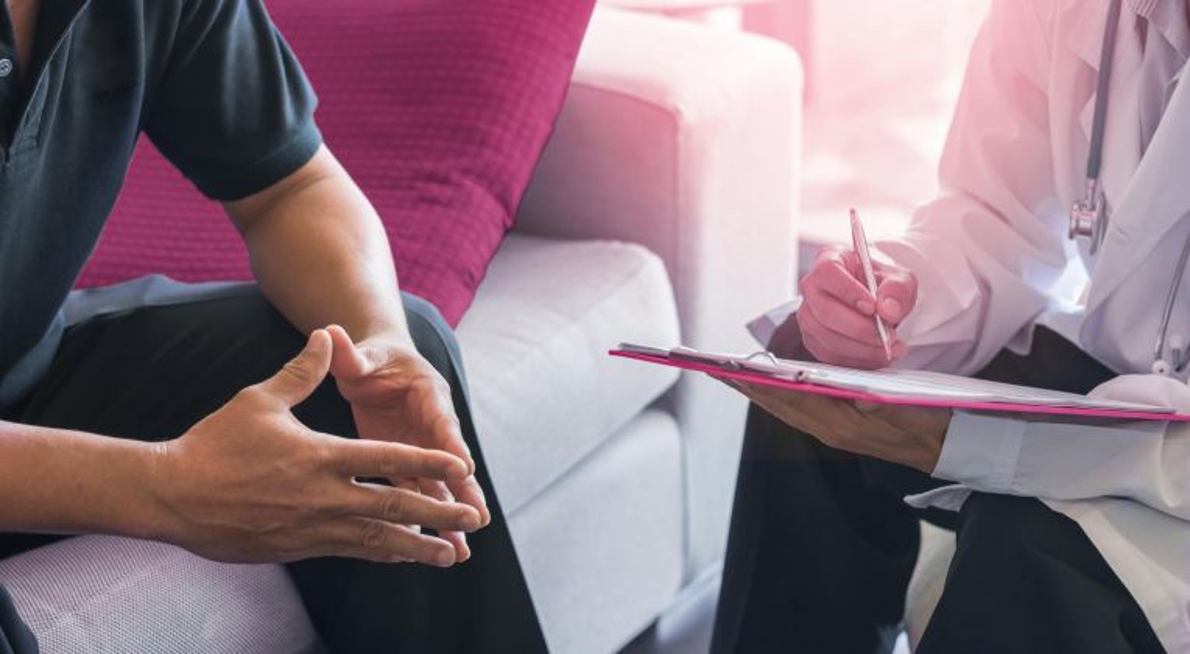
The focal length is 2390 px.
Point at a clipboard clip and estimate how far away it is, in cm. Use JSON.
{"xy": [740, 363], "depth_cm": 128.9}
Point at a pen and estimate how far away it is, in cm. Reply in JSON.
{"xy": [868, 274], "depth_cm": 142.9}
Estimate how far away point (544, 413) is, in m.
1.656
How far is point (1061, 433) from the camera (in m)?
1.343
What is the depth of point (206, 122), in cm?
149.8
